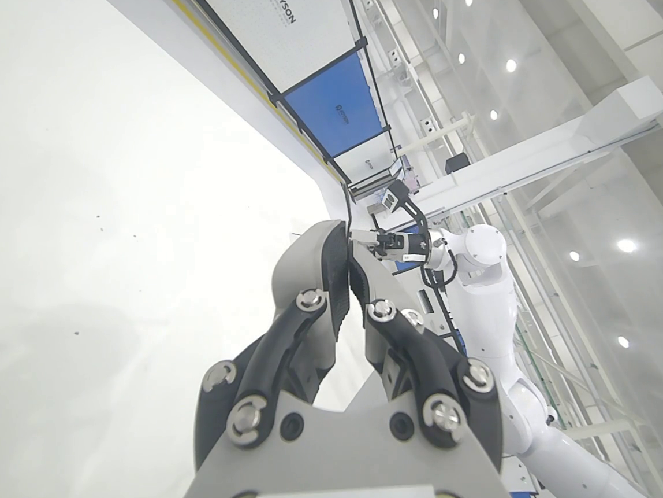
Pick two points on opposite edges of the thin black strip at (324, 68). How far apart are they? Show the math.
Real size ≈ 89.6 cm
Edge pixels: (283, 97), (366, 40)
Apparent size = √((366 − 283)² + (97 − 40)²) = 101 px
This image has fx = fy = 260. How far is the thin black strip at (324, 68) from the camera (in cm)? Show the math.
Depth = focal length × real size / apparent size = 260 × 89.6 / 101 = 230.7 cm
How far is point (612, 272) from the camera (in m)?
3.918
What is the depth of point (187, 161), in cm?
33.0
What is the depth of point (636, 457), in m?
3.865
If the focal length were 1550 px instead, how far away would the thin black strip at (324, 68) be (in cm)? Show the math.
Depth = focal length × real size / apparent size = 1550 × 89.6 / 101 = 1375.0 cm
